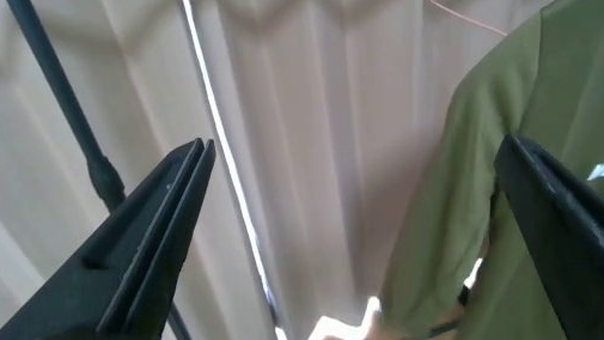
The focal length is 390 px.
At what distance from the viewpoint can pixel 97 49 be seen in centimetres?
57.1

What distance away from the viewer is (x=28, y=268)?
70.0cm

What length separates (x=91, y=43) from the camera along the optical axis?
56.4 cm

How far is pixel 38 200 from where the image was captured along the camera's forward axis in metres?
0.657

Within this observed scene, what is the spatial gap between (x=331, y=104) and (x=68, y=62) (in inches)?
16.19

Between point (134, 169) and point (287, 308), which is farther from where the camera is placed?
point (287, 308)

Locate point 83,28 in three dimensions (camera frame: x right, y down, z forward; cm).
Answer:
(-30.4, -19.8, 54.8)

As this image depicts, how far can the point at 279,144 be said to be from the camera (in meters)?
0.725

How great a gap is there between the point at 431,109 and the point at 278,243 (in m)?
0.423

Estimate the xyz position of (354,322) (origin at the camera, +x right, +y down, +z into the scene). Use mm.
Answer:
(149, 431, 1085)

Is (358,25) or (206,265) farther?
(206,265)

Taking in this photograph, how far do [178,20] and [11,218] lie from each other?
42.2cm

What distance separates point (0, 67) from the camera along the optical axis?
0.557m

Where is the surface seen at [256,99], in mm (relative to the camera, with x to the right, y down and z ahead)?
(-76, -118, 654)

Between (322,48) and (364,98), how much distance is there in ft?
0.449

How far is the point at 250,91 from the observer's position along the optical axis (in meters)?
0.638

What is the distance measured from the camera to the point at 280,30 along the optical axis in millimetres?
616

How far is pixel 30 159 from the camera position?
625mm

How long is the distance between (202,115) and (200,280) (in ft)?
1.415

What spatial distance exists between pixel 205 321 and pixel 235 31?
2.286 ft

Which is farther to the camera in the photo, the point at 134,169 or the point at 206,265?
the point at 206,265
